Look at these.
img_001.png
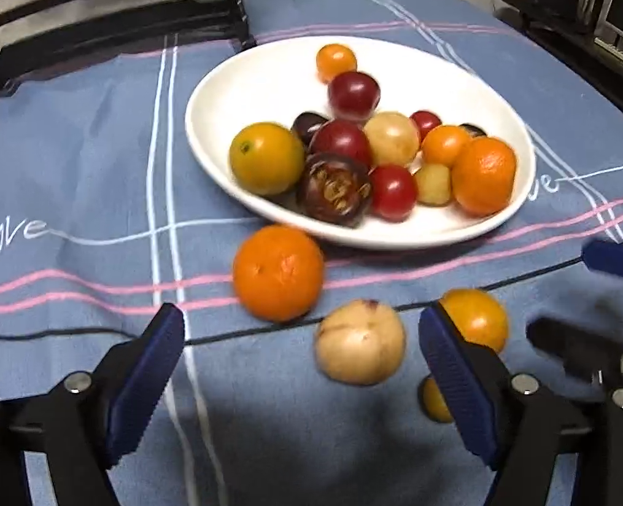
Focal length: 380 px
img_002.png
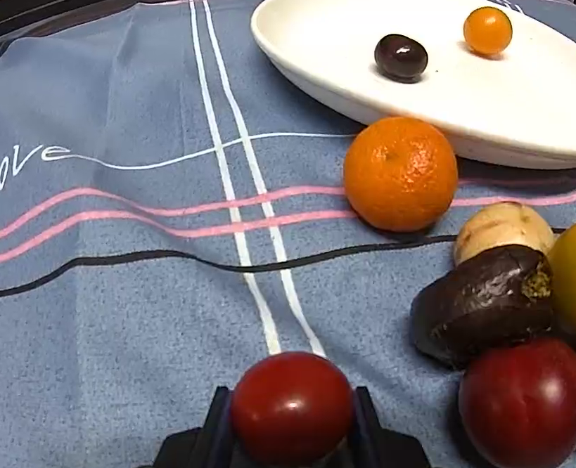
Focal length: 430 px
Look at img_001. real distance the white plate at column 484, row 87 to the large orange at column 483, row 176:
15.1 cm.
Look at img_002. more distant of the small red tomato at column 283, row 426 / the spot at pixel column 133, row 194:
The spot at pixel column 133, row 194.
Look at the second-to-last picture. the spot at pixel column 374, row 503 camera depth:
13.5 cm.
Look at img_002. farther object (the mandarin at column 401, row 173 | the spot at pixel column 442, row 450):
The mandarin at column 401, row 173.
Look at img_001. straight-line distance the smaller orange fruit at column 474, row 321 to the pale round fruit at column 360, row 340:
5.3 cm.
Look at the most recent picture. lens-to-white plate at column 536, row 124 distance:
22.4 cm.
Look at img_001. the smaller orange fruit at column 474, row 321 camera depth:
15.8 cm.
